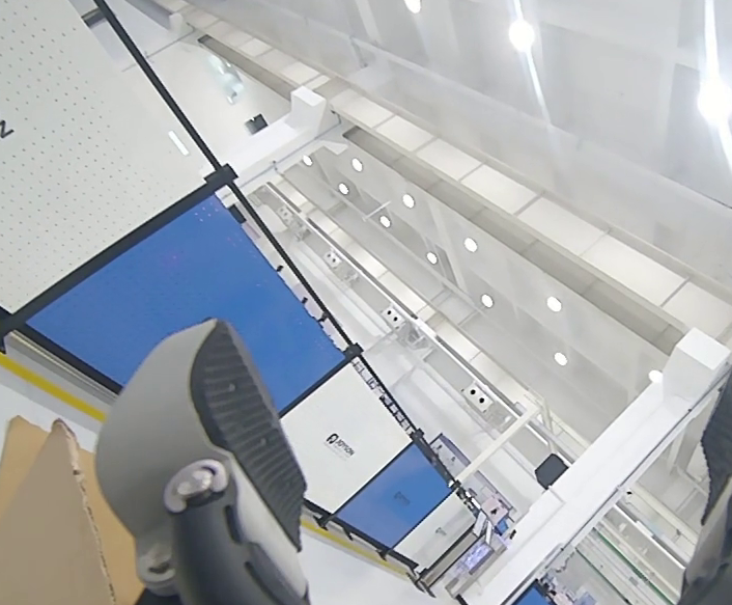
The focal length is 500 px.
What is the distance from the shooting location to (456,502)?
5.730 meters

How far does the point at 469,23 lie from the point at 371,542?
9.545 m

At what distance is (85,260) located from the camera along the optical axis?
7.624 feet

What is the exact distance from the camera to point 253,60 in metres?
14.543

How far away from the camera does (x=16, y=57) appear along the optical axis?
6.155 feet

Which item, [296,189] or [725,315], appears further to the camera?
[296,189]

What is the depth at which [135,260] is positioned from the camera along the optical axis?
2.426m

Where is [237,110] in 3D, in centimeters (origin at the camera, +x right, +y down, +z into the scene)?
(-333.2, -509.5, 1450.4)

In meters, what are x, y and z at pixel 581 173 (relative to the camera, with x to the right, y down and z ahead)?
(4.174, -2.582, 9.273)

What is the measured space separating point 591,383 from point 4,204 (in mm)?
9931

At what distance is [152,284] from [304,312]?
0.822 m

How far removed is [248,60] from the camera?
14.724 metres

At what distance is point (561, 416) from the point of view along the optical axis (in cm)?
942.0

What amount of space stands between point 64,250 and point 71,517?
227.9 cm

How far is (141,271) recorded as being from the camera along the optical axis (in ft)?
8.075

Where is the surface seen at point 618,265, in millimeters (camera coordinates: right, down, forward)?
(4595, -729, 8470)

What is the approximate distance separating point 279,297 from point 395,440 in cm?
193.1

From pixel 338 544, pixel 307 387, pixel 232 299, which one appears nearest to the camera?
pixel 232 299

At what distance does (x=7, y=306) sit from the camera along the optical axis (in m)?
2.256

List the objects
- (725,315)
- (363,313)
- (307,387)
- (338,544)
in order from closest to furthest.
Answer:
(307,387)
(338,544)
(725,315)
(363,313)

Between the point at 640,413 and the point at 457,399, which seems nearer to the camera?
the point at 640,413

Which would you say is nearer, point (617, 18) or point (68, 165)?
point (68, 165)

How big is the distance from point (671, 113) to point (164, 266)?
8206 mm
